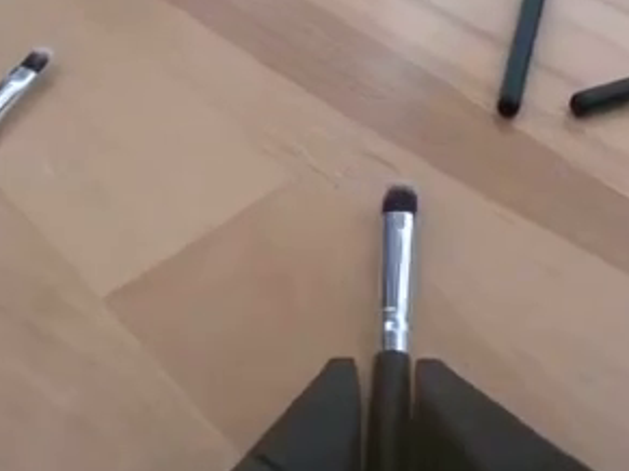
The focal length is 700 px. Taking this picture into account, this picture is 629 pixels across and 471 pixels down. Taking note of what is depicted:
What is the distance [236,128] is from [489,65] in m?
0.051

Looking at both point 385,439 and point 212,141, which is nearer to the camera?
point 385,439

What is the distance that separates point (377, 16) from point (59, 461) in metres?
0.101

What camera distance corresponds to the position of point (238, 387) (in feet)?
0.288

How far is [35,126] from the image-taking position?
0.117 m

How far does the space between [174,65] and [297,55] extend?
2.3 cm

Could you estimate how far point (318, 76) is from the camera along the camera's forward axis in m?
0.129

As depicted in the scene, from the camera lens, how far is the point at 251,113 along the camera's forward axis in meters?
0.122

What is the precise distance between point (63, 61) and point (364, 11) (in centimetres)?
5.8

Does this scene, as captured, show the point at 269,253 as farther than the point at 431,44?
No

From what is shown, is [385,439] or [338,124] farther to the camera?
[338,124]

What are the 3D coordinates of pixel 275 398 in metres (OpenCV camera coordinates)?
(-0.005, 0.021, 0.088)

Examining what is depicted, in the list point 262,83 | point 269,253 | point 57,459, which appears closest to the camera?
point 57,459

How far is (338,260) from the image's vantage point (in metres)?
0.105

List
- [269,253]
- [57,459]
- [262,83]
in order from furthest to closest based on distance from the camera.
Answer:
[262,83]
[269,253]
[57,459]

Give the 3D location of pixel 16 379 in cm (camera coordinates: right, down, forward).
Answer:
(-3.7, 1.8, 8.6)

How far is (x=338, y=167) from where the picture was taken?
116 millimetres

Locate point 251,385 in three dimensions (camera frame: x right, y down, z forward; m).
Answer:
(-0.008, 0.019, 0.088)

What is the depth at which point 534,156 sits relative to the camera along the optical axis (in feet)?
0.398

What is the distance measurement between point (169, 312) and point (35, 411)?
0.068ft

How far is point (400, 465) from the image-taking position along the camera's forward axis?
0.091 meters

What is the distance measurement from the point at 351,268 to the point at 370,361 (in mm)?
15

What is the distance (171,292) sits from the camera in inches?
3.80
